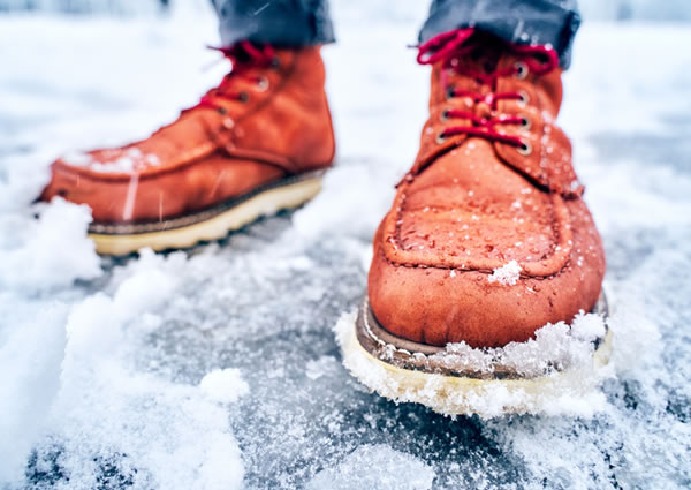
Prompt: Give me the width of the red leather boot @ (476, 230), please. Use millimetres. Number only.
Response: 101

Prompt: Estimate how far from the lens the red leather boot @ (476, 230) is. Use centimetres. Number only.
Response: 31.6

